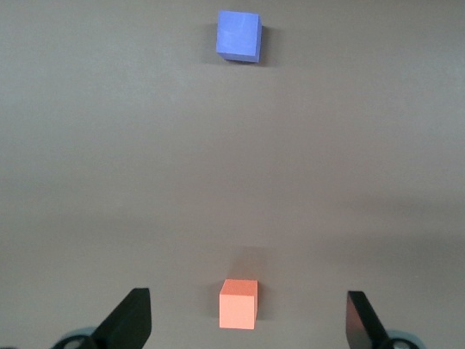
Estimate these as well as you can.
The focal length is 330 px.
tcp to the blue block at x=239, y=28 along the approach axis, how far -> 35.7 centimeters from the fingertips.
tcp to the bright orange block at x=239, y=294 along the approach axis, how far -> 39.0 centimeters from the fingertips.
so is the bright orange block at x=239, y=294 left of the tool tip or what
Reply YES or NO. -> YES.
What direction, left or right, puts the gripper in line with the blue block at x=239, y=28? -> Pretty sure it's left.
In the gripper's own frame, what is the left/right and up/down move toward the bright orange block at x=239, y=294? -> You'd move 4.3 centimeters left and 19.1 centimeters down.
